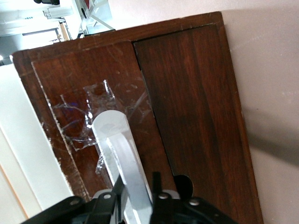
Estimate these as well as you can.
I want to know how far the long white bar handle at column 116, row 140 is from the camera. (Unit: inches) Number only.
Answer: 5.2
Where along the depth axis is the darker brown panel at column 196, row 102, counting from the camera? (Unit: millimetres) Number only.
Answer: 193
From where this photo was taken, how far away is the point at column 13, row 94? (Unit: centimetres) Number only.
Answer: 15.1
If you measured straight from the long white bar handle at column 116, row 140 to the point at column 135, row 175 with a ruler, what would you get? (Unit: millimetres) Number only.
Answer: 28
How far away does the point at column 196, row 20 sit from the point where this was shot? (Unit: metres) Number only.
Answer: 0.186
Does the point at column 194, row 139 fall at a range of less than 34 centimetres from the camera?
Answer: Yes.
